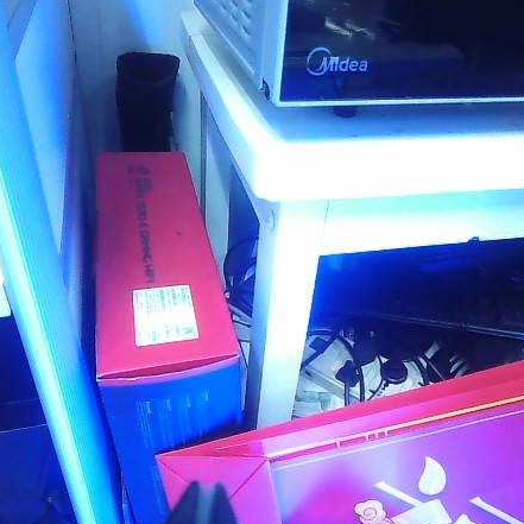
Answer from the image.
Prompt: Camera view: the pink gift bag at (439, 477) left or right of the gripper?
Response: Right.

Prompt: how much further forward from the jaw tips to the pink gift bag at (439, 477)
Response: 10.1 inches.

